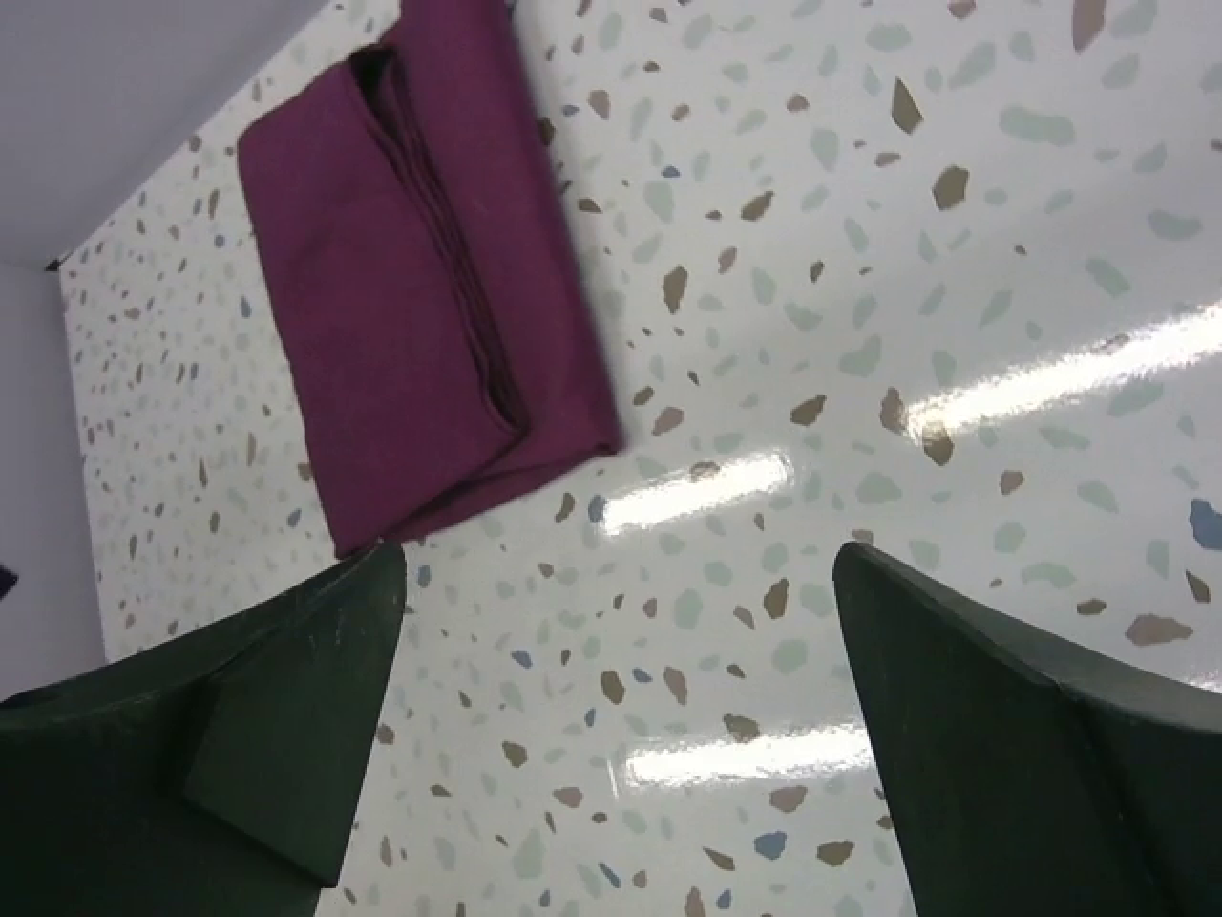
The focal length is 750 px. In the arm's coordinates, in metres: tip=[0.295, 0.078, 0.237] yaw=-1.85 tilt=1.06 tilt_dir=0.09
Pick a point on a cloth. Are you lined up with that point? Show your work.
Cloth: at (430, 310)
Going straight down, the gripper lands at: (895, 538)
Offset right in the image ~ -0.260 m
Offset up in the image ~ 0.135 m
Image right, in the arm's axes = (cos(yaw), sin(yaw)) = (cos(-1.85), sin(-1.85)) = (-0.276, -0.961)
Image up, in the arm's axes = (-sin(yaw), cos(yaw)) = (0.961, -0.276)
Move = offset right * image right + offset up * image up = -0.260 * (-0.276, -0.961) + 0.135 * (0.961, -0.276) = (0.201, 0.213) m
Target = tip + move = (0.295, 0.078) + (0.201, 0.213) = (0.496, 0.291) m
Distance to move = sqrt(0.201**2 + 0.213**2) = 0.293 m
Lined up (within 0.02 m)? 0.293 >= 0.02, so no
